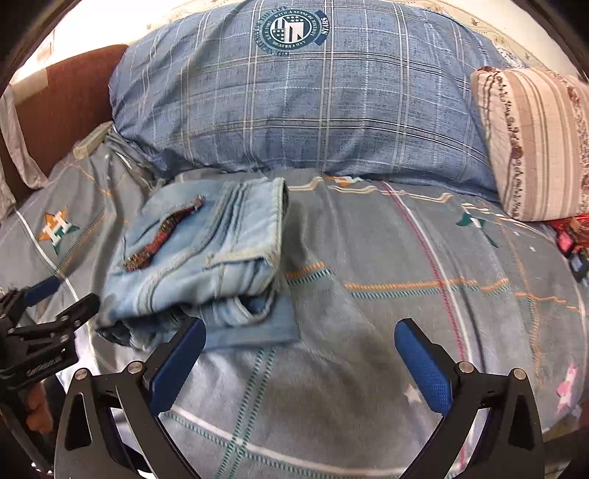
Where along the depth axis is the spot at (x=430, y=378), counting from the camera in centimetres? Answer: Approximately 7.0 cm.
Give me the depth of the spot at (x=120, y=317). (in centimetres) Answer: 13.6 cm.
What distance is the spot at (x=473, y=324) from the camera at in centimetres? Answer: I'd say 18.2 cm.
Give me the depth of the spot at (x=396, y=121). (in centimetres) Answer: The depth is 35.5 cm.
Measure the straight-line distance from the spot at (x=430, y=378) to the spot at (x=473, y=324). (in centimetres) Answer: About 17.9 cm, straight-line.
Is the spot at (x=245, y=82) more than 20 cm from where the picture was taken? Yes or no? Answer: Yes.
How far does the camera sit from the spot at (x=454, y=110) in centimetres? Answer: I'd say 31.0 cm.
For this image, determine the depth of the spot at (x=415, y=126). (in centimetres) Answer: The depth is 35.0 cm.
